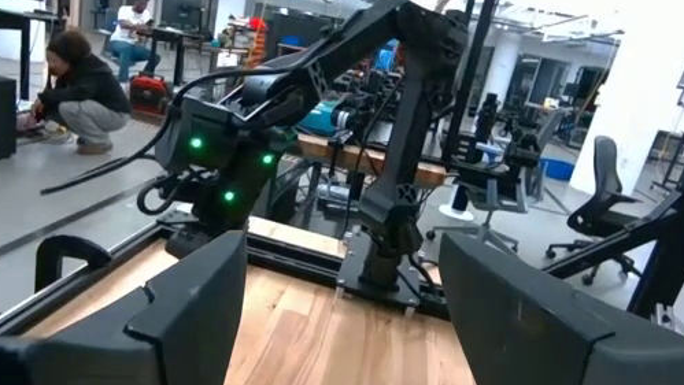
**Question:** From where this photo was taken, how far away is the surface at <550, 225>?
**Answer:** It's roughly 384.4cm from the lens.

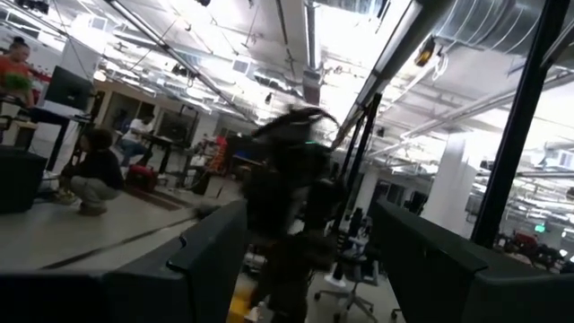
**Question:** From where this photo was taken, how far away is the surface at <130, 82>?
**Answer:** It's roughly 525.3cm from the lens.

